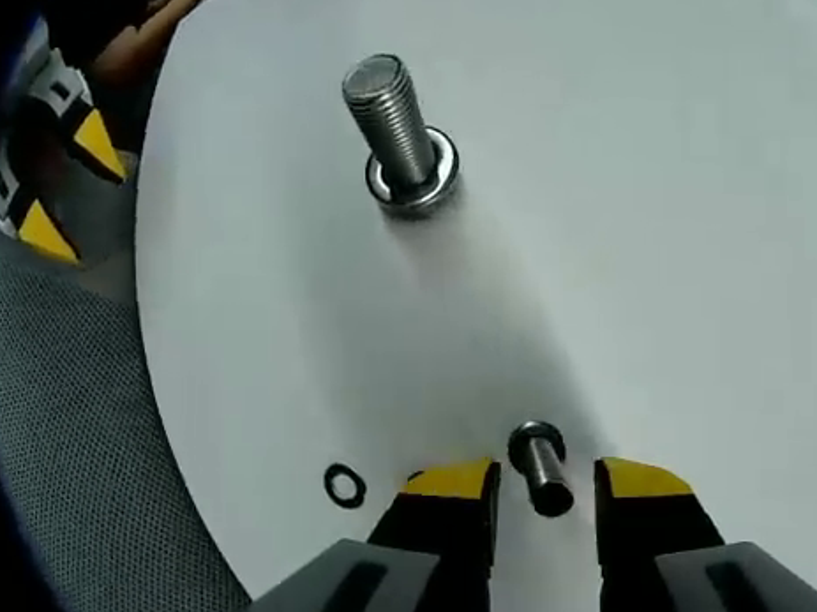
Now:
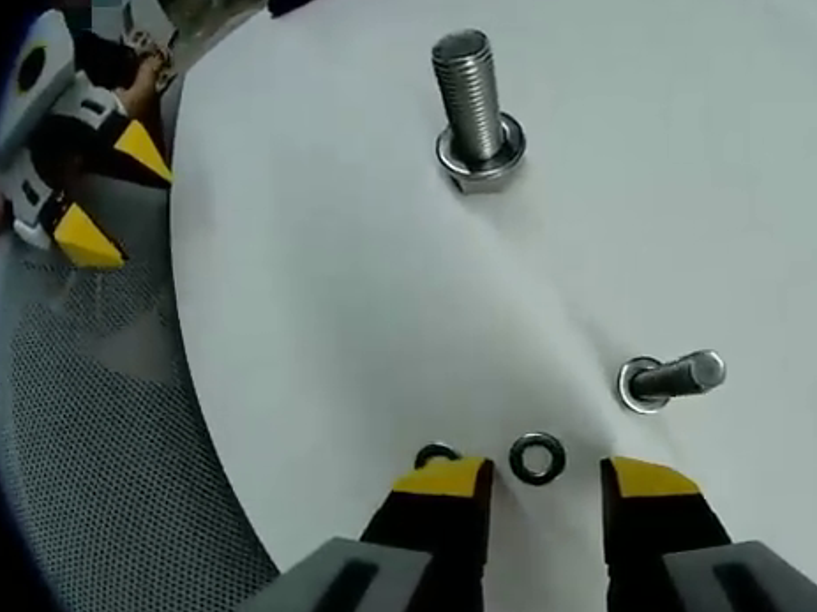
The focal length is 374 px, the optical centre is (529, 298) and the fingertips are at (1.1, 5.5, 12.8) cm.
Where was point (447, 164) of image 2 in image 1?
[373, 191]
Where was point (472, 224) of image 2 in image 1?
[395, 251]
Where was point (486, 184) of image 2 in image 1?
[411, 211]
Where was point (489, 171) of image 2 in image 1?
[413, 201]
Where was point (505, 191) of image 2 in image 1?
[435, 217]
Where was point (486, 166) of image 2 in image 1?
[410, 195]
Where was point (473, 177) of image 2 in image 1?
[397, 205]
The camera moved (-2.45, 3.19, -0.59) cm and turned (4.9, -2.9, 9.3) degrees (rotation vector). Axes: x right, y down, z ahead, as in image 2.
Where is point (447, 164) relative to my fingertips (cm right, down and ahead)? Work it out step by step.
In image 1: (373, 191)
Lens distortion: large, but it has little effect on this depth
Corrected for the turn = (373, 191) rotated by (-4.9, 2.9, -9.3) degrees = (385, 250)
Disparity in y = 250 - 164 = 86 px
Pixels from centre = 250 - 298 = -48 px
Depth = (focal length * move down - pixels from centre * move ahead) / disparity = (374 * 3.19 - (-48) * (-0.59)) / 86 = (1193.06 - 28.32) / 86 = 1164.74 / 86 = 13.5 cm
Right of the camera ≈ -3.2 cm
Down from the camera ≈ -5.2 cm
From the fingertips = (right, down, depth) - fingertips = (-3.2, -5.2, 13.5) - (1.1, 5.5, 12.8) = (-4.3, -10.7, 0.7) cm
Would closing now pinch that exact spot? no
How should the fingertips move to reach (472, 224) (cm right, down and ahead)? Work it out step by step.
In image 1: (395, 251)
Lens distortion: small
Corrected for the turn = (395, 251) rotated by (-4.9, 2.9, -9.3) degrees = (413, 304)
Disparity in y = 304 - 224 = 80 px
Pixels from centre = 304 - 298 = 6 px
Depth = (focal length * move down - pixels from centre * move ahead) / disparity = (374 * 3.19 - 6 * (-0.59)) / 80 = (1193.06 - (-3.54)) / 80 = 1196.6 / 80 = 15.0 cm
Right of the camera = (x - centre x) * depth / focal length = (472 - 529) * 15.0 / 374 = -2.3 cm
Down from the camera = (y - centre y) * depth / focal length = (224 - 298) * 15.0 / 374 = -3.0 cm
From the fingertips = (right, down, depth) - fingertips = (-2.3, -3.0, 15.0) - (1.1, 5.5, 12.8) = (-3.4, -8.5, 2.2) cm
Would closing now pinch that exact spot? no
